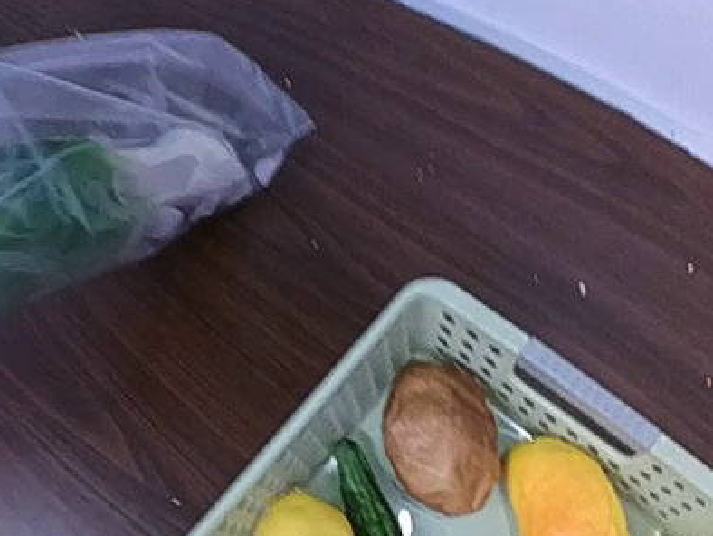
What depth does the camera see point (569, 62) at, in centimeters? 48.1 centimeters
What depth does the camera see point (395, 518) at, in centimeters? 31.6 centimeters
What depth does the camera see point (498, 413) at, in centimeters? 35.4 centimeters
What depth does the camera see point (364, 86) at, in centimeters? 47.7 centimeters
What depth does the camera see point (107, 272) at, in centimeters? 41.8 centimeters
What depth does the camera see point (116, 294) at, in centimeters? 41.0 centimeters
